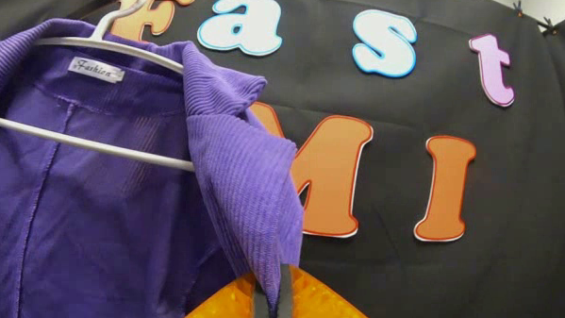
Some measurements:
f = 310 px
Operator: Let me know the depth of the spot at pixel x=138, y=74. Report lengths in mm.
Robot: 229
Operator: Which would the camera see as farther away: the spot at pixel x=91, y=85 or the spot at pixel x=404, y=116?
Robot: spot at pixel x=404, y=116
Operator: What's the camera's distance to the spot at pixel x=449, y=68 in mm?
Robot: 784
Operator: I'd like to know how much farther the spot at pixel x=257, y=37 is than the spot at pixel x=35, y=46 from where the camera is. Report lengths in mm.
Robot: 569
